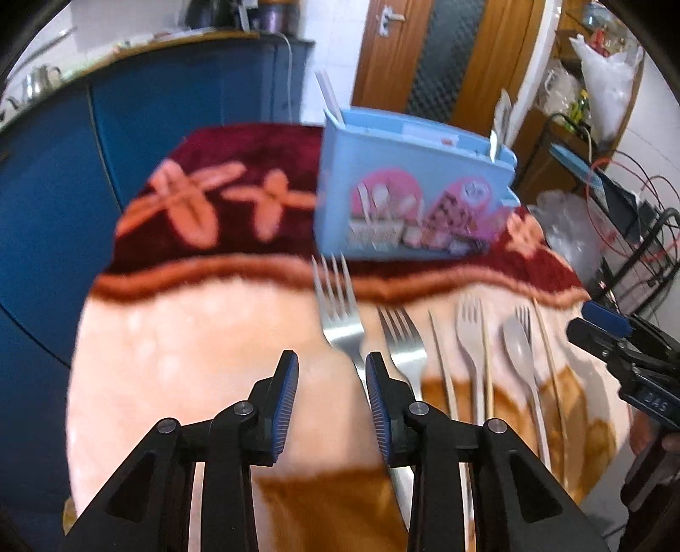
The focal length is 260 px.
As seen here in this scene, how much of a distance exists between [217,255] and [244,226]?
1.58 inches

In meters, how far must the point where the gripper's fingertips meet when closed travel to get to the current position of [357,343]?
0.036

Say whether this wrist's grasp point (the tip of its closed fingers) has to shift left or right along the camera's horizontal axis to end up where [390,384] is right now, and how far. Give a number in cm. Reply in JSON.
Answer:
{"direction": "right", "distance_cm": 2.1}

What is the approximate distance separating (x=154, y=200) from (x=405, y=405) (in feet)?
0.959

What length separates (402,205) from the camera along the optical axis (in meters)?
0.175

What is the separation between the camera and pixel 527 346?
17.2 cm

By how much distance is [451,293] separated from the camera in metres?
0.201

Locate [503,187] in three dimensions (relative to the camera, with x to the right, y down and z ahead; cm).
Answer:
(13.9, -8.5, 17.1)

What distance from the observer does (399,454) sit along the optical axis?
65 millimetres

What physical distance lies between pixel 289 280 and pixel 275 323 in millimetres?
36

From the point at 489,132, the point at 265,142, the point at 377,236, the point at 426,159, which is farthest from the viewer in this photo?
the point at 489,132

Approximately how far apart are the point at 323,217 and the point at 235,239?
3.04 inches

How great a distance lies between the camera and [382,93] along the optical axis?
1050 millimetres

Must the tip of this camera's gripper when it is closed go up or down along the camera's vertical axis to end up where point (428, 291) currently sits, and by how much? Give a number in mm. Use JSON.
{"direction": "up", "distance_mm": 35}

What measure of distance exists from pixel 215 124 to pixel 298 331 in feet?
2.812

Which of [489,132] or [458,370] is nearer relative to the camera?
[458,370]

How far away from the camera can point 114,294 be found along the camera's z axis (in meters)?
0.155

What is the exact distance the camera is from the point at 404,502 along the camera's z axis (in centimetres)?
10.8

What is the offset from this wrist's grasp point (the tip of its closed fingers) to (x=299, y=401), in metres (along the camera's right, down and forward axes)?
(-0.019, 0.027, 0.008)

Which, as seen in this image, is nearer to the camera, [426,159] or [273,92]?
[426,159]

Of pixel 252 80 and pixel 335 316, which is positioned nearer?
pixel 335 316

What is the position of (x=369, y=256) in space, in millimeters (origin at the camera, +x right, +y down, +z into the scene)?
(29, -29, 214)

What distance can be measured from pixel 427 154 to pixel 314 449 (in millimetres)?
186

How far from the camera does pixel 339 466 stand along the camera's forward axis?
119mm

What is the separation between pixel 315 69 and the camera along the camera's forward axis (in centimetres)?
106.5

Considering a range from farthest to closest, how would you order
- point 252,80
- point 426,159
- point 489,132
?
point 489,132
point 252,80
point 426,159

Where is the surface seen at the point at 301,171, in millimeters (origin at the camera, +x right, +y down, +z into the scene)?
(-39, -139, 282)
